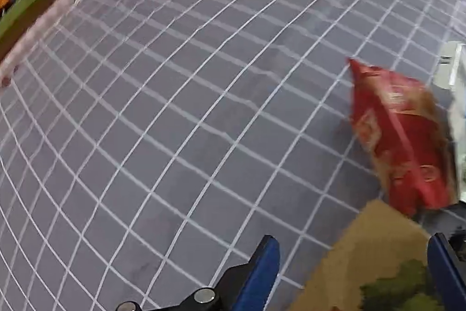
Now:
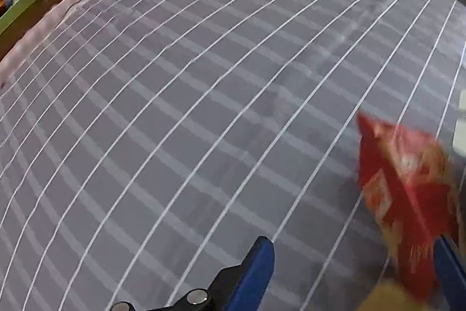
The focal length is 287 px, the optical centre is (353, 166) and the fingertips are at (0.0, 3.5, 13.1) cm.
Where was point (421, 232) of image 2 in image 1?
[408, 158]
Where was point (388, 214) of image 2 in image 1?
[378, 145]
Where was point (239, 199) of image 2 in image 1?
[242, 142]
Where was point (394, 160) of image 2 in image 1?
[379, 92]
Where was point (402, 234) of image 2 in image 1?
[391, 162]
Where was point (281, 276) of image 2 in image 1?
[280, 206]
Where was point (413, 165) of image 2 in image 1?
[398, 99]
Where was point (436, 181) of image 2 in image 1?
[422, 117]
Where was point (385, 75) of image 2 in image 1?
[377, 34]
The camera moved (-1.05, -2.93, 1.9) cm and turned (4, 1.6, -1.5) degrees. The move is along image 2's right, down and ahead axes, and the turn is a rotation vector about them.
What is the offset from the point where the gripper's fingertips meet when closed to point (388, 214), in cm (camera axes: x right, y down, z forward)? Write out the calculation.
Same point in image 1: (378, 145)
Lens distortion: small
Corrected for the turn = (378, 145) rotated by (-4, -1.6, 1.5) degrees = (370, 166)
Disparity in y = 166 - 214 = -48 px
Pixels from centre = 166 - 166 = 0 px
Depth = (focal length * move down - pixels from centre * move ahead) / disparity = (287 * (-2.93) - 0 * 1.9) / (-48) = (-840.91 - 0) / (-48) = -840.91 / (-48) = 17.5 cm
Right of the camera = (x - centre x) * depth / focal length = (388 - 353) * 17.5 / 287 = 2.1 cm
Down from the camera = (y - centre y) * depth / focal length = (214 - 166) * 17.5 / 287 = 2.9 cm
Offset = (right, down, depth) - fingertips = (2.1, 2.9, 17.5) - (0.0, 3.5, 13.1) = (2.1, -0.6, 4.4) cm
Is that point where the fingertips would close? no
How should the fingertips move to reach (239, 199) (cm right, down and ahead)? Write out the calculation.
Same point in image 1: (242, 142)
Lens distortion: too large to triangulate
Depth ≈ 18.2 cm
Right of the camera ≈ -7.7 cm
Down from the camera ≈ 2.3 cm
Offset = (right, down, depth) - fingertips = (-7.7, 2.3, 18.2) - (0.0, 3.5, 13.1) = (-7.7, -1.2, 5.1) cm
Is that point where the fingertips would close? no
